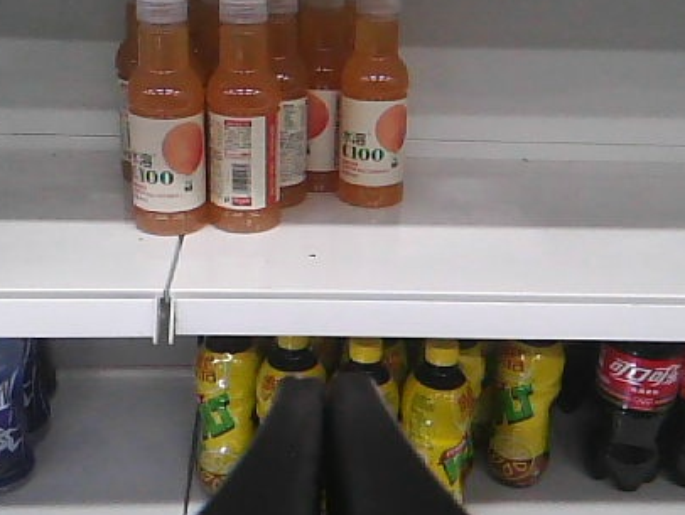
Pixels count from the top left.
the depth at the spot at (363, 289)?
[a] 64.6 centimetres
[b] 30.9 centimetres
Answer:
a
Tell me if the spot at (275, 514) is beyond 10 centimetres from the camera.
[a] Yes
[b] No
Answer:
b
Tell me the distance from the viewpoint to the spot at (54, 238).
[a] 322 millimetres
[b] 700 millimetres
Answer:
b
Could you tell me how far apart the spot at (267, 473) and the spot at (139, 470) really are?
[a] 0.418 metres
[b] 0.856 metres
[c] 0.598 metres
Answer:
b
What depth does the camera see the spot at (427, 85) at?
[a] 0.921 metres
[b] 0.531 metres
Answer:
a
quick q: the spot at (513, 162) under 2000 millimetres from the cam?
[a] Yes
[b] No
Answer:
a
